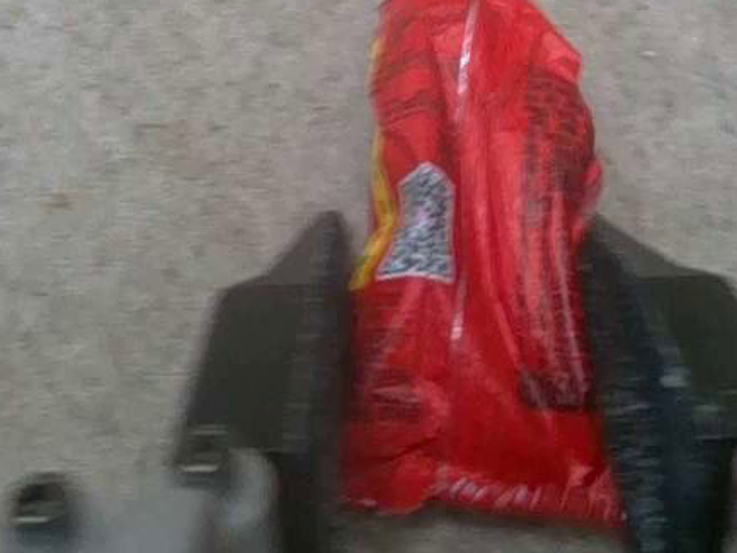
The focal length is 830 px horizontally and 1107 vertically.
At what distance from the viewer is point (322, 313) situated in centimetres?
10.8

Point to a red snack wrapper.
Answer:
[470,235]

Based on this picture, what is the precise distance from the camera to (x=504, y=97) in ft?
0.409

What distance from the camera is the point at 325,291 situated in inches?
4.39

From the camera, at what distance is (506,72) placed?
0.419 feet

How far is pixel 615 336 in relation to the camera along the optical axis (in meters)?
0.107

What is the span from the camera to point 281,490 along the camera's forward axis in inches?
3.54
